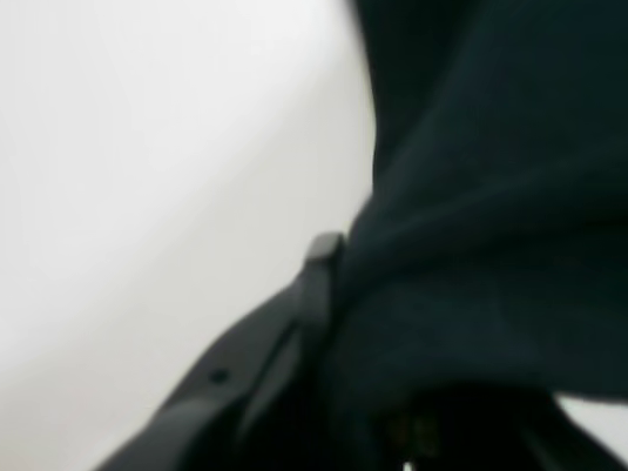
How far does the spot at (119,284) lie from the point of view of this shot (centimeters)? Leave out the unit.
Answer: 24.8
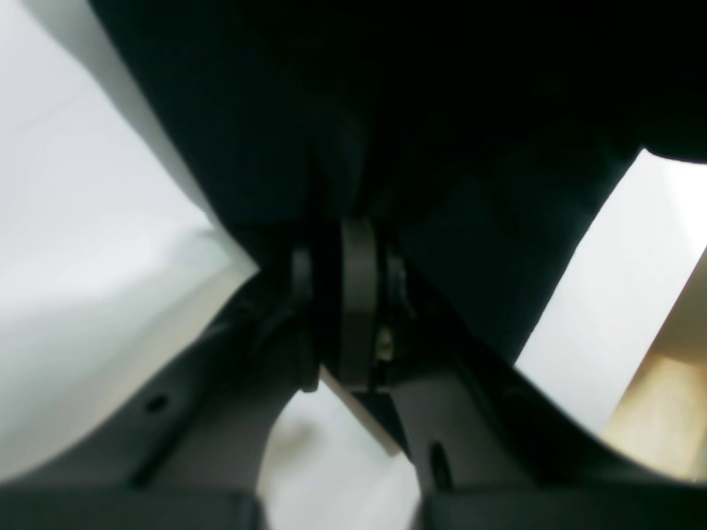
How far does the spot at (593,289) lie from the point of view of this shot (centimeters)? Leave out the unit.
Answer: 21.0
